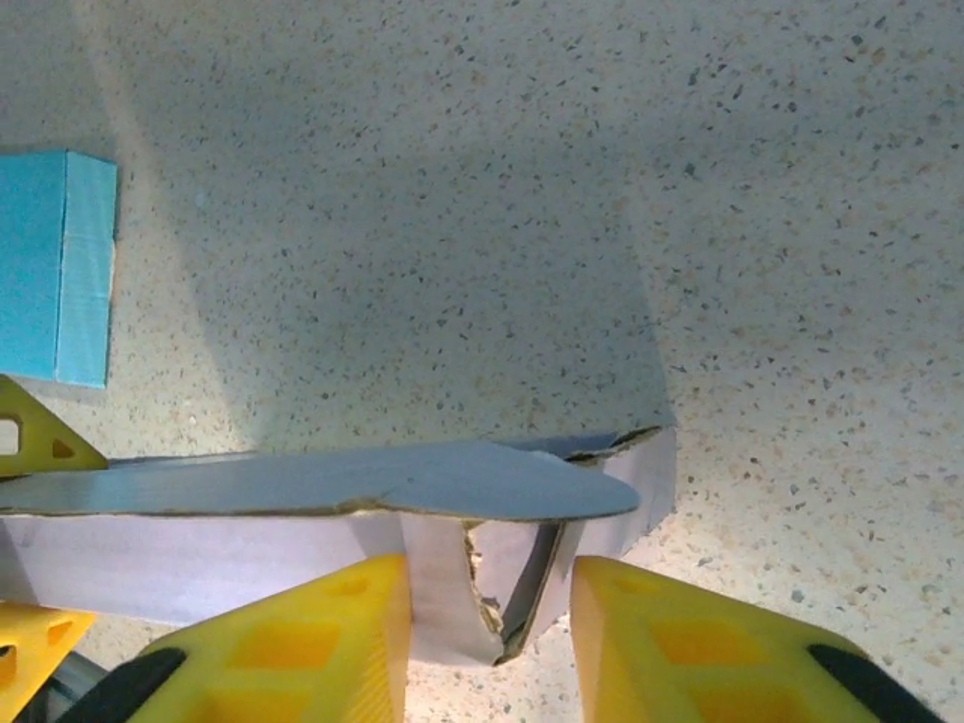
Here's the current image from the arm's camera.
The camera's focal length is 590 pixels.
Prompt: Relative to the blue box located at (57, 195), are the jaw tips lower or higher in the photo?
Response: lower

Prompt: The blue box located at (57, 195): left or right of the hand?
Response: left

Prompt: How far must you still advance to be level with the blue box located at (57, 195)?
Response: 27 cm

